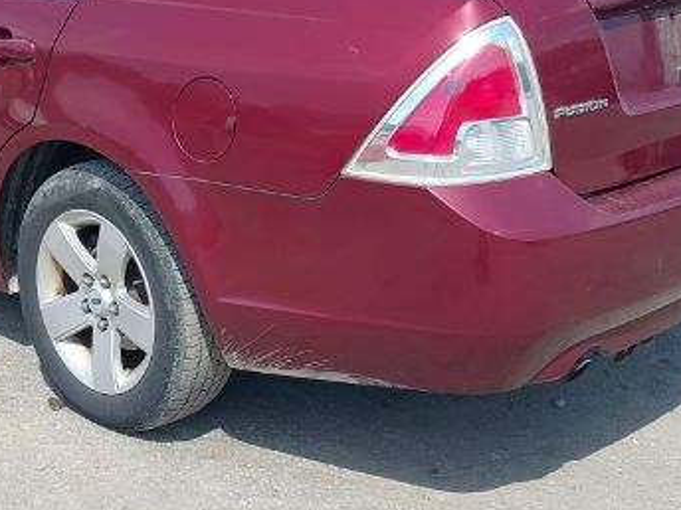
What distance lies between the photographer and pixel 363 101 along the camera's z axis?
9.74ft

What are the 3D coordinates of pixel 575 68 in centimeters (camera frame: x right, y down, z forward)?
(51, -41, 304)

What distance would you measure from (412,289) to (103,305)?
1014 mm

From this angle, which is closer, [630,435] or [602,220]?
[602,220]

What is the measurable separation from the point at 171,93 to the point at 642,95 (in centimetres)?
109

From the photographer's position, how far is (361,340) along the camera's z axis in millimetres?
3141

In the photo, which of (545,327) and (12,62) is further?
(12,62)

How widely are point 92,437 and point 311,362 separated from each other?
2.66 ft

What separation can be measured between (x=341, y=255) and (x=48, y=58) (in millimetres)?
1053

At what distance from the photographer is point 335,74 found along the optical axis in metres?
3.01

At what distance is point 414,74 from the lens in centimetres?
293

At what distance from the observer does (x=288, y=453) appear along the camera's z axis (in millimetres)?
3670

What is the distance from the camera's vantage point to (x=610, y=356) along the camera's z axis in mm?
3304

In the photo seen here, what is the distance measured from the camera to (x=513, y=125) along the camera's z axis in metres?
2.97

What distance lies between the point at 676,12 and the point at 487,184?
2.41 feet

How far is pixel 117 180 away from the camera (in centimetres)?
349

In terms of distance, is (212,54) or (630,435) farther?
(630,435)

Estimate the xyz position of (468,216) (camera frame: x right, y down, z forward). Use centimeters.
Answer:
(26, -8, 292)

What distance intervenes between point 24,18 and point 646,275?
5.76ft

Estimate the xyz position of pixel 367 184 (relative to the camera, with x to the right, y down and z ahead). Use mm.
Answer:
(56, -153, 2990)

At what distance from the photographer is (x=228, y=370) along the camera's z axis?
361 centimetres
